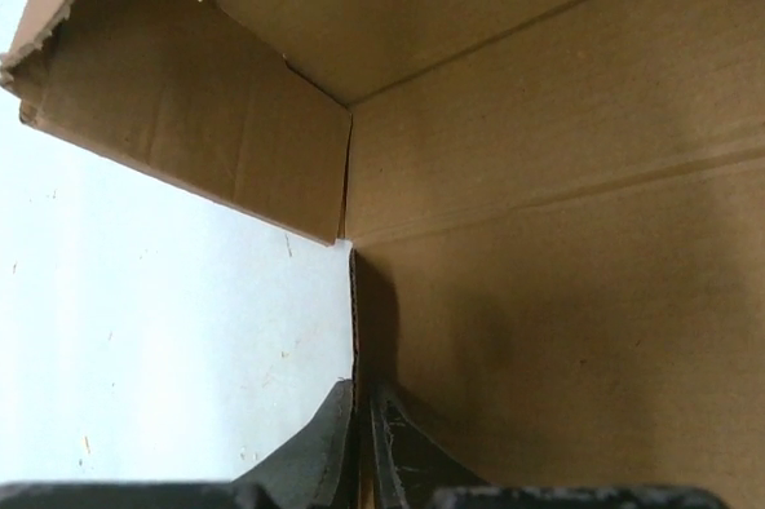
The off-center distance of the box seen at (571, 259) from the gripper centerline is 4.9 cm right.
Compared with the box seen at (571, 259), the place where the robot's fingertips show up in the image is lower.
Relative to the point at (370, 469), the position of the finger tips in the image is higher.
